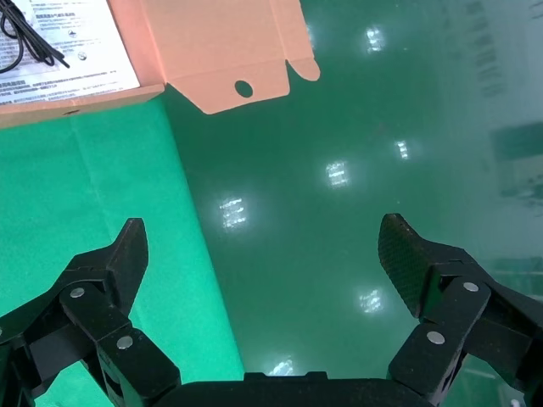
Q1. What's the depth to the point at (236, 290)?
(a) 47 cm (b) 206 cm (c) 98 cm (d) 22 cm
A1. (a) 47 cm

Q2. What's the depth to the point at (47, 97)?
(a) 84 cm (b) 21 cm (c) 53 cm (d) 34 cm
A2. (d) 34 cm

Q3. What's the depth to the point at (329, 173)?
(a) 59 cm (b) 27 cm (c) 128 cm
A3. (a) 59 cm

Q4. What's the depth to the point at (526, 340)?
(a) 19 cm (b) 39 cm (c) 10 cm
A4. (c) 10 cm

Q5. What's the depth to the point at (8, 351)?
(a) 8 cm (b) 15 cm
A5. (a) 8 cm

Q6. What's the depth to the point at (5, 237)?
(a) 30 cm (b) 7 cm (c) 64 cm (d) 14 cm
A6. (a) 30 cm

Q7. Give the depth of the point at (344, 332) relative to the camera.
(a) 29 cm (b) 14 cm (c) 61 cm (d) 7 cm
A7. (c) 61 cm

